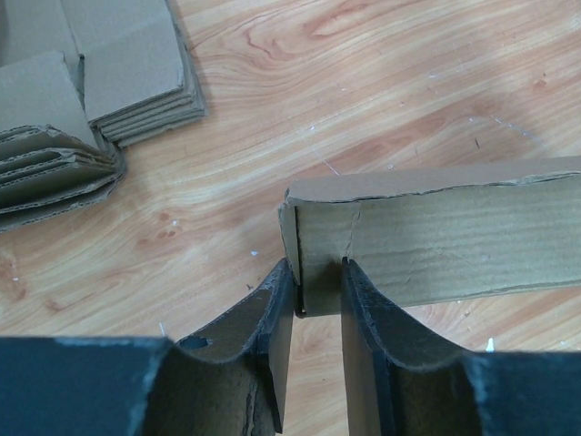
depth reading for the spot at 76,198 (cm) = 19
closest to lens, the spot at 528,55 or the spot at 67,68 = spot at 67,68
the spot at 376,252 distance from viewpoint (cm) = 15
the spot at 347,128 z-depth (cm) = 26
range the spot at 347,128 to the spot at 528,55 (cm) = 15
the spot at 155,140 z distance from camera (cm) = 25
sensor-to-spot at 238,173 distance (cm) = 25
